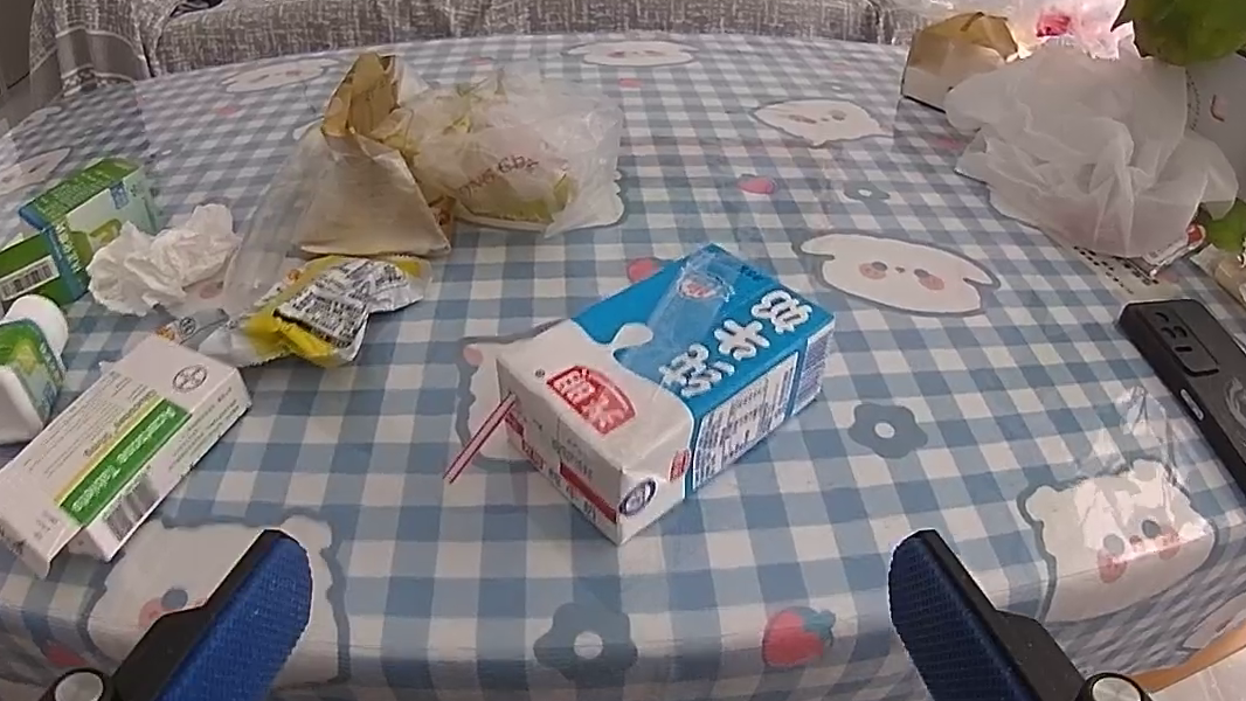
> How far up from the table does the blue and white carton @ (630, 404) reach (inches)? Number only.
1.7
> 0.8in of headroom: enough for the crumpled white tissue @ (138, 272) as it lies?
No
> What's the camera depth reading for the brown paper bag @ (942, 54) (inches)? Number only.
20.5
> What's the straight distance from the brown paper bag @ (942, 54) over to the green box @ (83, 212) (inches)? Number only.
24.8
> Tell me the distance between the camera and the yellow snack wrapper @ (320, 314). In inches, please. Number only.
11.3
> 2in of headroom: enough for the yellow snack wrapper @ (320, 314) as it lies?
Yes
